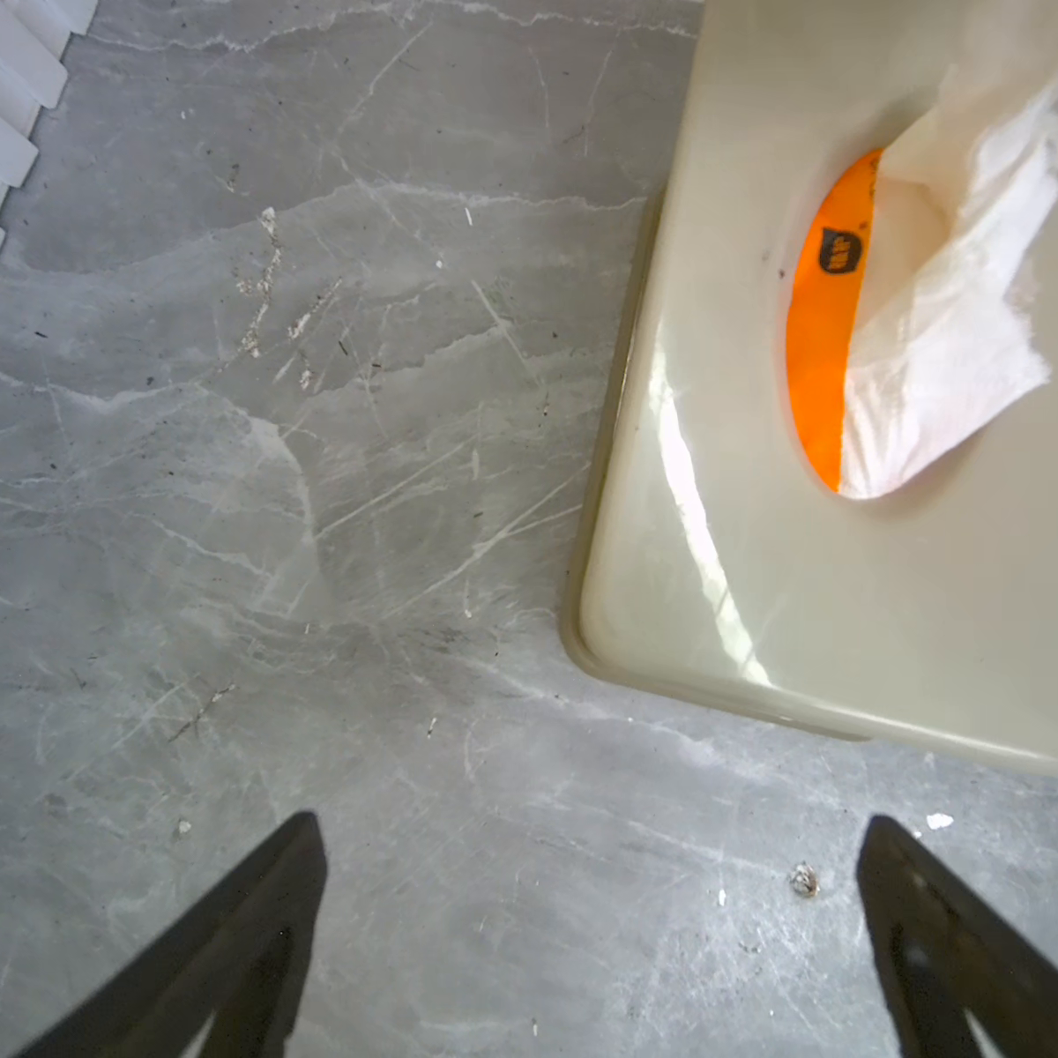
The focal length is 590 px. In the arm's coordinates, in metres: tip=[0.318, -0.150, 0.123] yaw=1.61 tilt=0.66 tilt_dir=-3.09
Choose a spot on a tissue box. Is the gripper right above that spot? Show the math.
Tissue box: pixel (857, 594)
Spot straight below the gripper: (584, 732)
Gap right in the image ≈ 0.062 m
Gap up in the image ≈ 0.040 m
Image right, in the arm's axes = (cos(yaw), sin(yaw)) = (cos(1.61), sin(1.61)) = (-0.039, 0.999)
Image up, in the arm's axes = (-sin(yaw), cos(yaw)) = (-0.999, -0.039)
Move = gap right · image right + gap up · image up = 0.062 · (-0.039, 0.999) + 0.040 · (-0.999, -0.039) = (-0.042, 0.060) m
New position = tip + move = (0.318, -0.150) + (-0.042, 0.060) = (0.276, -0.090) m
Distance to move = √((-0.042)² + 0.060²) = 0.073 m
Lined up (within 0.02 m)? 0.073 ≥ 0.02, so no
